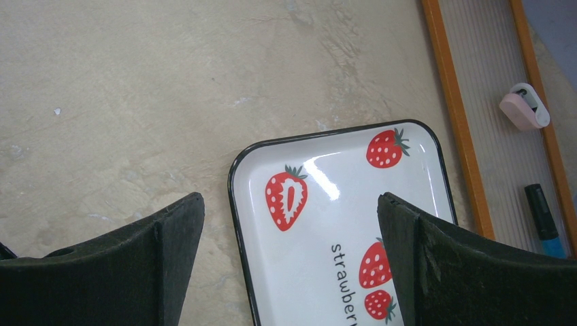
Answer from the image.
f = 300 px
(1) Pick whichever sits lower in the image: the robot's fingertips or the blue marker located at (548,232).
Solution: the blue marker located at (548,232)
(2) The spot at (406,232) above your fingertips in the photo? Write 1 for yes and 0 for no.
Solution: 0
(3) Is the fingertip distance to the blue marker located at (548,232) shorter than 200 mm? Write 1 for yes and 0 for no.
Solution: 0
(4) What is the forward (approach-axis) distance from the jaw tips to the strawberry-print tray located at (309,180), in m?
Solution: 0.108 m
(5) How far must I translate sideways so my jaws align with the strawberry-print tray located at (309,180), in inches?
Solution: 0.7 in right
